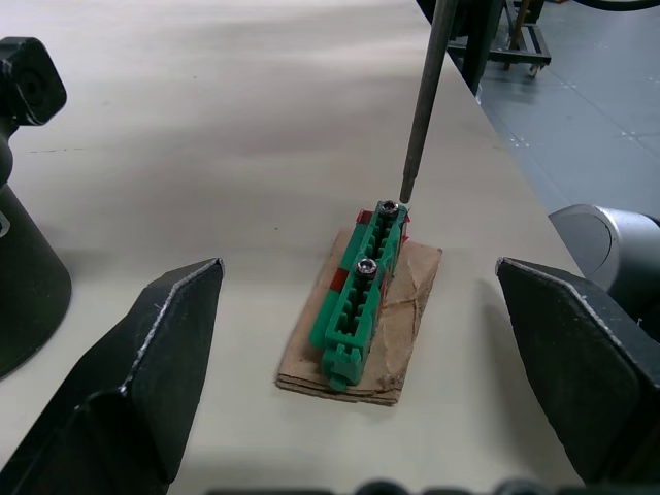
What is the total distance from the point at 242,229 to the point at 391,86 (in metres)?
0.113

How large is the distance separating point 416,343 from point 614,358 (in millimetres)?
45

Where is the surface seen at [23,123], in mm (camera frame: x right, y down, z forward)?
(-57, -23, 75)

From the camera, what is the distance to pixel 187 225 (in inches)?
4.96

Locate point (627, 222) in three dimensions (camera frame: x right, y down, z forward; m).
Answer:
(0.195, -0.016, 0.262)

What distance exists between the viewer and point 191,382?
0.265 ft

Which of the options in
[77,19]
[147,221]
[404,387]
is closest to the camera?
[404,387]

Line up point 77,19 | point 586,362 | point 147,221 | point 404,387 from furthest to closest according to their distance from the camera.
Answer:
point 77,19 → point 147,221 → point 404,387 → point 586,362

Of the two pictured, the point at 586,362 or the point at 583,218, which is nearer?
the point at 586,362

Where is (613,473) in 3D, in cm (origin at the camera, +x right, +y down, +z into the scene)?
(4.5, 3.6, 6.3)

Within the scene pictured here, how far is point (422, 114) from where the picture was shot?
8.1 centimetres

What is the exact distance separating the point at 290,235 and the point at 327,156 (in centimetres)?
4.3

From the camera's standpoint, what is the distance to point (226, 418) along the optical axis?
0.087 meters

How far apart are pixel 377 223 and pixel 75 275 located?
8.4 centimetres

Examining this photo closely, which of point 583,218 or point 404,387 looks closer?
point 404,387

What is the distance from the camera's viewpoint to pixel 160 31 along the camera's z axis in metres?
0.233

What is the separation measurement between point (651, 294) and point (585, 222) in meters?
0.063

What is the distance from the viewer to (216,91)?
185mm

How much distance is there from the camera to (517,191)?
14.2 centimetres

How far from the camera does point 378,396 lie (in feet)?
0.291

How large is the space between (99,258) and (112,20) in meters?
0.201

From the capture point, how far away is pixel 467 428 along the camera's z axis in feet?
0.284

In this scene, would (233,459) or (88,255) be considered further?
(88,255)
